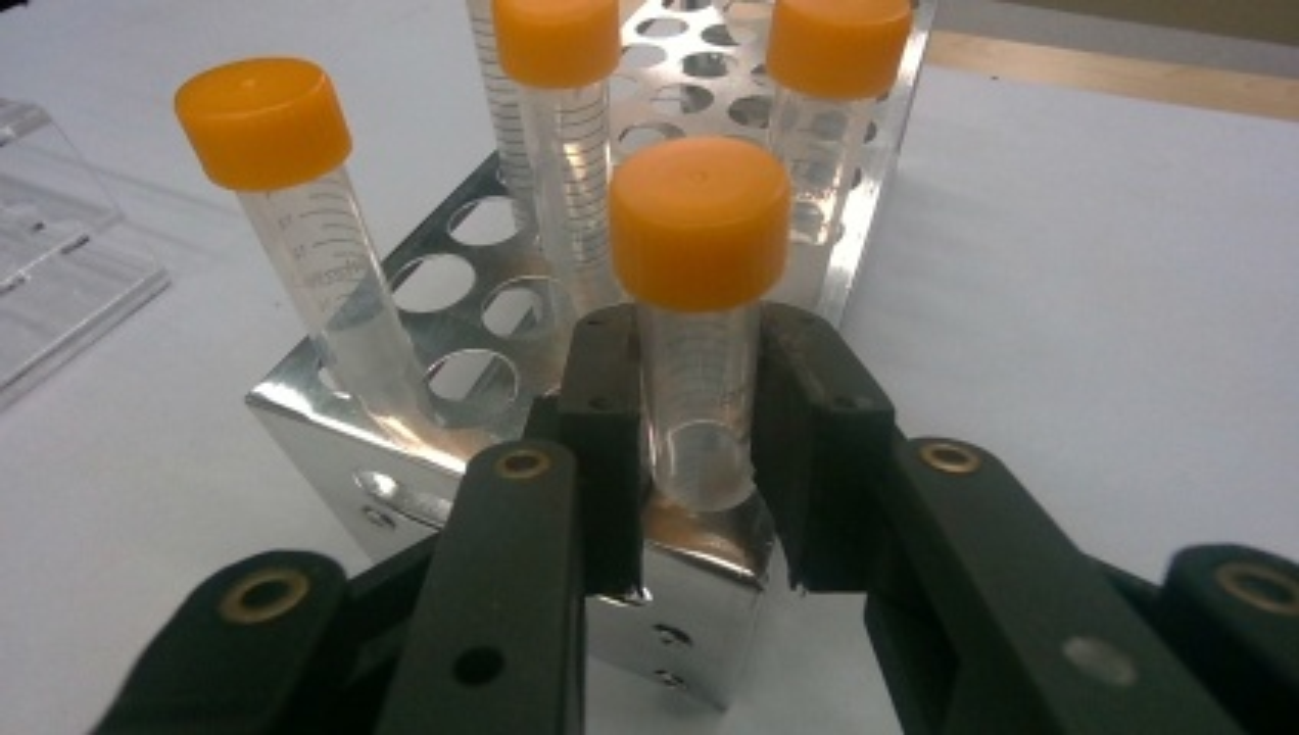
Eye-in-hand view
### Determine the physical width of the orange cap at (258, 111). [cm]
2.0

### I'm trying to tell which is farther from the camera, the orange-capped tube at (700, 188) or the orange cap at (258, 111).
orange cap

